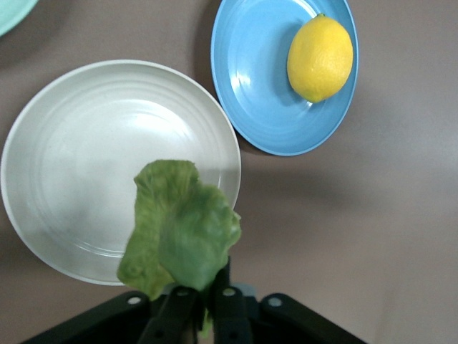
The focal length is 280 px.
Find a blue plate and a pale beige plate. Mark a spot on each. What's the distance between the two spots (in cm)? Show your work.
Blue plate: pixel (250, 79), depth ≈ 28.9 cm
Pale beige plate: pixel (71, 165), depth ≈ 22.9 cm
Gap across the image ≈ 17.8 cm
Depth gap = 28.9 - 22.9 = 6.0 cm
Distance = √(gap across the image² + depth gap²) = √(17.8² + 6.0²) = 18.8 cm
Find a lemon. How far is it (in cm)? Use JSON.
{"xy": [320, 57], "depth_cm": 26.6}
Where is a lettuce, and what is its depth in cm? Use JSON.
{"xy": [182, 229], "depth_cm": 12.6}
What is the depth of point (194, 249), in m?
0.122
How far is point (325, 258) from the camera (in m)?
0.413
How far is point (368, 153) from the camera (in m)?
0.412
